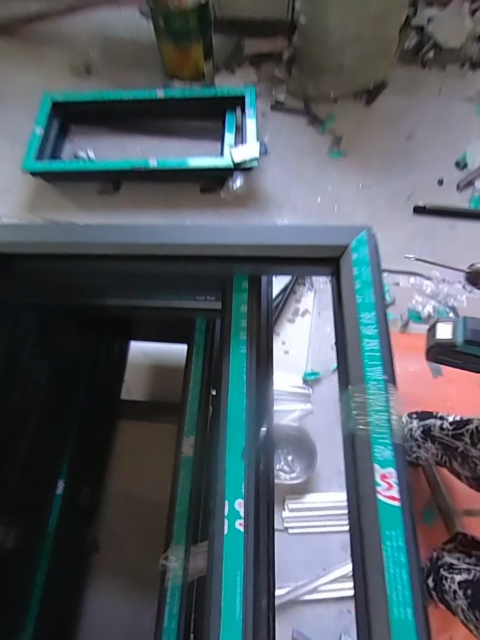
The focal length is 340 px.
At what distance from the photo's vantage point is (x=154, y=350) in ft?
4.029

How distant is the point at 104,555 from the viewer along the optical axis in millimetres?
921

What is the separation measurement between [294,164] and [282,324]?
2.501 ft

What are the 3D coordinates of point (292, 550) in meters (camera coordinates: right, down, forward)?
(0.156, 0.686, 1.026)

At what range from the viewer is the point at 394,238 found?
150.0 cm

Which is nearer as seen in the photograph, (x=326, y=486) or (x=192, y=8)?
(x=326, y=486)

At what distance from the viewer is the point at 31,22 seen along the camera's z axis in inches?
74.15

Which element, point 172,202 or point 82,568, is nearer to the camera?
point 82,568

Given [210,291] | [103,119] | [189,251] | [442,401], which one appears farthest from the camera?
[103,119]

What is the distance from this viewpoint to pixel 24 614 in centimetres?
78.6

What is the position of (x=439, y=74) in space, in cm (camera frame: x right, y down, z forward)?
(102.7, -126.6, 177.3)

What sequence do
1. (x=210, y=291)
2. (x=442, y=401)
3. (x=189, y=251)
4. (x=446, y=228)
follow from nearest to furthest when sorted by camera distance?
(x=189, y=251)
(x=210, y=291)
(x=442, y=401)
(x=446, y=228)

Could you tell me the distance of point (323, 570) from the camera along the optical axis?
3.307 ft

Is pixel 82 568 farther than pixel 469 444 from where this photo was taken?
Yes

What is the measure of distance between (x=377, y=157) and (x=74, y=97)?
144.0cm

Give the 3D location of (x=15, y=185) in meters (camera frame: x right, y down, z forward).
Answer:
(-1.025, -0.613, 1.574)

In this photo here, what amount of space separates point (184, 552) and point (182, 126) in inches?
69.91

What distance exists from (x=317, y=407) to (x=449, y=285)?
2.368ft

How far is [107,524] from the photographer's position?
96.3cm

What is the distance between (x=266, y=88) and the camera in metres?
1.736

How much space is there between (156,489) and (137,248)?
87.7 cm

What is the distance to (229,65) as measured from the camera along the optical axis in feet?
6.910

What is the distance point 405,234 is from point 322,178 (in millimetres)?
443
